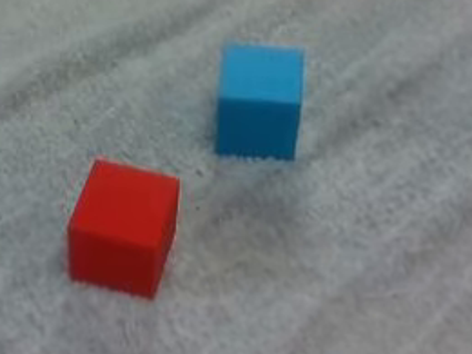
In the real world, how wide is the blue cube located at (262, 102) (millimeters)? Best guess: 39 millimeters.
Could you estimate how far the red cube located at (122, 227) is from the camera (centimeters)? Around 45.3 centimeters.
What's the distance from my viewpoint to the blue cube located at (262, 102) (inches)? 19.9 inches or so.
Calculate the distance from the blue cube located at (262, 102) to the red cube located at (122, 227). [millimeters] 98 millimeters or so.
